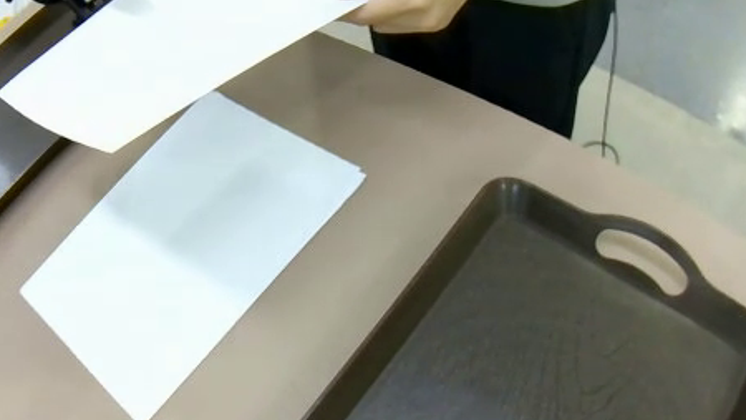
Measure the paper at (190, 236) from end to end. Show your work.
Real size ≈ 29.4 cm
Edge pixels: (80, 360), (285, 131)
Apparent size = sqrt((285 - 80)^2 + (360 - 131)^2) = 307 px
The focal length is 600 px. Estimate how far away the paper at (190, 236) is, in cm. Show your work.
Distance = focal length * real size / apparent size = 600 * 29.4 / 307 = 57.5 cm
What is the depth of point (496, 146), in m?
0.54
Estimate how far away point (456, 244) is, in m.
0.47
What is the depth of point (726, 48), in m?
1.69
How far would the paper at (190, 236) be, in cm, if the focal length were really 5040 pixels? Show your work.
Distance = focal length * real size / apparent size = 5040 * 29.4 / 307 = 482.7 cm
